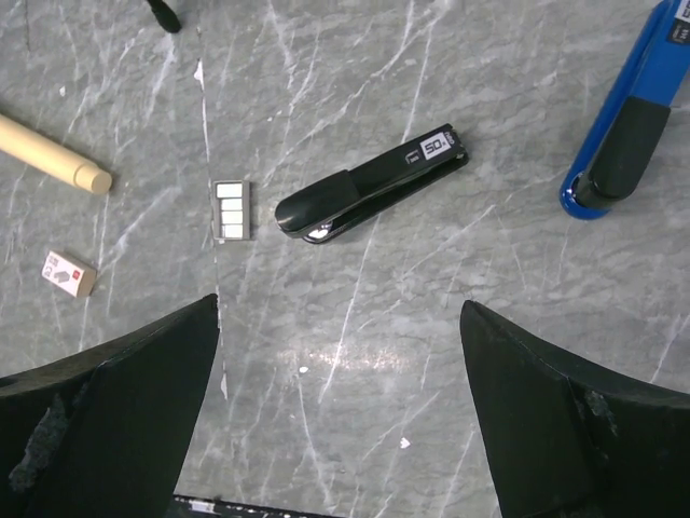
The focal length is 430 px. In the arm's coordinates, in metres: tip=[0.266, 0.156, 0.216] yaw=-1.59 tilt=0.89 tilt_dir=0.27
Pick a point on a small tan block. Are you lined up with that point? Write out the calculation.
Small tan block: at (68, 273)
Spot straight below the gripper: (433, 271)
Offset right in the picture ≈ -0.377 m
Offset up in the picture ≈ -0.010 m
Picture right, in the arm's axes = (cos(yaw), sin(yaw)) = (cos(-1.59), sin(-1.59)) = (-0.019, -1.000)
Picture up, in the arm's axes = (-sin(yaw), cos(yaw)) = (1.000, -0.019)
Move = offset right × picture right + offset up × picture up = -0.377 × (-0.019, -1.000) + (-0.010) × (1.000, -0.019) = (-0.003, 0.377) m
Goal = tip + move = (0.266, 0.156) + (-0.003, 0.377) = (0.263, 0.533) m
Length of the move = √((-0.003)² + 0.377²) = 0.377 m
Lined up (within 0.02 m)? 0.377 ≥ 0.02, so no
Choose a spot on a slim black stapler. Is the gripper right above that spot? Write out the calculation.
Slim black stapler: at (372, 189)
Spot straight below the gripper: (433, 271)
Offset right in the picture ≈ -0.035 m
Offset up in the picture ≈ 0.060 m
Picture right, in the arm's axes = (cos(yaw), sin(yaw)) = (cos(-1.59), sin(-1.59)) = (-0.019, -1.000)
Picture up, in the arm's axes = (-sin(yaw), cos(yaw)) = (1.000, -0.019)
Move = offset right × picture right + offset up × picture up = -0.035 × (-0.019, -1.000) + 0.060 × (1.000, -0.019) = (0.061, 0.034) m
Goal = tip + move = (0.266, 0.156) + (0.061, 0.034) = (0.327, 0.190) m
Length of the move = √(0.061² + 0.034²) = 0.070 m
Lined up (within 0.02 m)? 0.070 ≥ 0.02, so no
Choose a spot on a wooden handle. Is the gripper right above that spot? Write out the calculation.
Wooden handle: at (54, 154)
Spot straight below the gripper: (433, 271)
Offset right in the picture ≈ -0.374 m
Offset up in the picture ≈ 0.111 m
Picture right, in the arm's axes = (cos(yaw), sin(yaw)) = (cos(-1.59), sin(-1.59)) = (-0.019, -1.000)
Picture up, in the arm's axes = (-sin(yaw), cos(yaw)) = (1.000, -0.019)
Move = offset right × picture right + offset up × picture up = -0.374 × (-0.019, -1.000) + 0.111 × (1.000, -0.019) = (0.118, 0.372) m
Goal = tip + move = (0.266, 0.156) + (0.118, 0.372) = (0.384, 0.528) m
Length of the move = √(0.118² + 0.372²) = 0.390 m
Lined up (within 0.02 m)? 0.390 ≥ 0.02, so no
